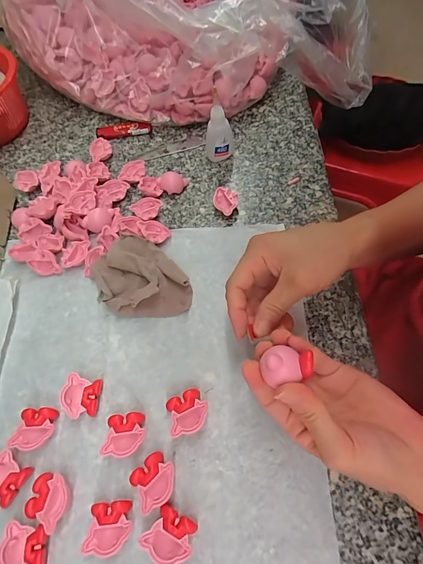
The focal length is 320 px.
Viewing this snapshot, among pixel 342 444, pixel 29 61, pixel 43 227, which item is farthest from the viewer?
pixel 29 61

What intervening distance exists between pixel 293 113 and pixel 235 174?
132 mm

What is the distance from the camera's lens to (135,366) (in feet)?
1.024

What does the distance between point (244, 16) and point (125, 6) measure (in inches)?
5.92

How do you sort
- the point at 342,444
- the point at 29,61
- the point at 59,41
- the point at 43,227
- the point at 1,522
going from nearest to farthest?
the point at 342,444, the point at 1,522, the point at 43,227, the point at 59,41, the point at 29,61

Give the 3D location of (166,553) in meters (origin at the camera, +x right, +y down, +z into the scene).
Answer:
(-0.033, 0.200, 0.238)

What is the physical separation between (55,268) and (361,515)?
363 mm

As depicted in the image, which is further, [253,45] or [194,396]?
[253,45]

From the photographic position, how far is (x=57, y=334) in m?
0.334

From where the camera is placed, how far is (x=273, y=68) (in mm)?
431

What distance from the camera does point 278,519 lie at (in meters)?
0.253

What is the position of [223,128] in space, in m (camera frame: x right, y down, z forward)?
(0.014, -0.179, 0.379)

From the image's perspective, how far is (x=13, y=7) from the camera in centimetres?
42.6

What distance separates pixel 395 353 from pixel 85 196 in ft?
1.239

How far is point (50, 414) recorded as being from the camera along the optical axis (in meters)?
0.289

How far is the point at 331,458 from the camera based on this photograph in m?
0.201

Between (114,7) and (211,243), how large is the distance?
0.328 metres

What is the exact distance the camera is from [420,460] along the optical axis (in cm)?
20.4

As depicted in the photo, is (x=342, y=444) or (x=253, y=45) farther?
(x=253, y=45)

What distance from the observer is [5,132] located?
0.448 metres

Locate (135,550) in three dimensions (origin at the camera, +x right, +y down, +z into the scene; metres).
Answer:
(-0.059, 0.208, 0.251)

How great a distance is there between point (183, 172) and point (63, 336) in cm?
24.3

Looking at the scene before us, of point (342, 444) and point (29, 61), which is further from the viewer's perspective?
point (29, 61)
